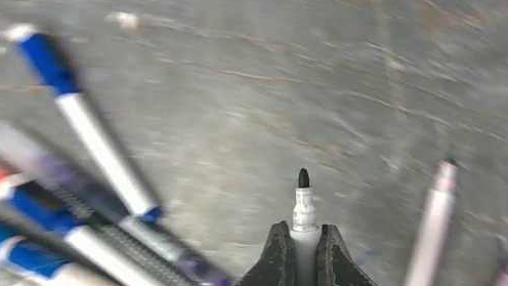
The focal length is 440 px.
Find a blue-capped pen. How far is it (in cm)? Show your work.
Location: (49, 69)
Edge pixels: (16, 24), (156, 219)
Apparent size = sqrt((156 - 16)^2 + (219 - 24)^2) = 240 px
Actual size ≈ 11.7 cm
Distance from the camera = focal length * actual size / apparent size = 440 * 11.7 / 240 = 21.4 cm
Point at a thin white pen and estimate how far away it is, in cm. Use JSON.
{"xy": [438, 210], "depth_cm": 18.8}
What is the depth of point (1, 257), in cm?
21.2
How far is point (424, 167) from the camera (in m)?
0.19
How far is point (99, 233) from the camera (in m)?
0.20
